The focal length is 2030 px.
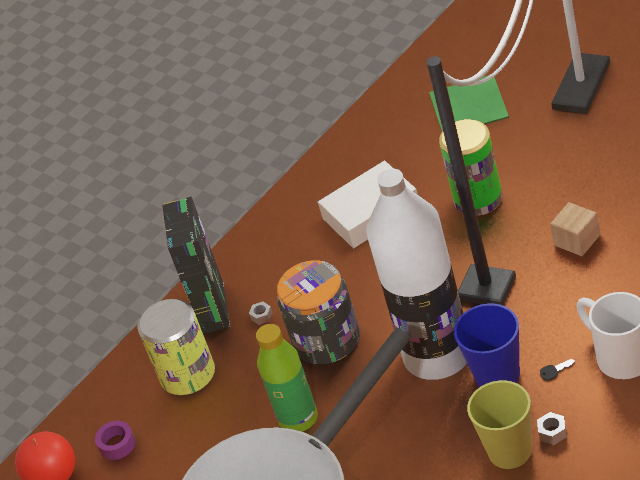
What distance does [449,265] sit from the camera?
7.949 feet

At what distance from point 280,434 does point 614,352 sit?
412mm

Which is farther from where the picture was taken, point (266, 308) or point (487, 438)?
point (266, 308)

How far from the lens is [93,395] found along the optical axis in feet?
8.610

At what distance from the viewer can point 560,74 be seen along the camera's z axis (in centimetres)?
285.8

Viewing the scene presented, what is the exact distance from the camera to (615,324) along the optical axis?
2.480 metres

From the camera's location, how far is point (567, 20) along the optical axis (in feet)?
8.993

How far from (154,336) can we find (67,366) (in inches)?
58.05

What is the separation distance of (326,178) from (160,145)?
158.8 cm

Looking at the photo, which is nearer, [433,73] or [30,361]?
[433,73]

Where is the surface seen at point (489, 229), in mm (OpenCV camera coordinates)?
(224, -14, 2677)

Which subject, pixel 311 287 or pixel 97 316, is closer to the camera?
pixel 311 287

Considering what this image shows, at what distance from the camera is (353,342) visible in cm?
256.9

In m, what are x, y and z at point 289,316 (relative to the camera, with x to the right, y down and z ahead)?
(-0.038, 0.095, 2.520)

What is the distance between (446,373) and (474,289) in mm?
134

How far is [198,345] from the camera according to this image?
2548 mm

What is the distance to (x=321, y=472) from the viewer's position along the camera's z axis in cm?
238.8
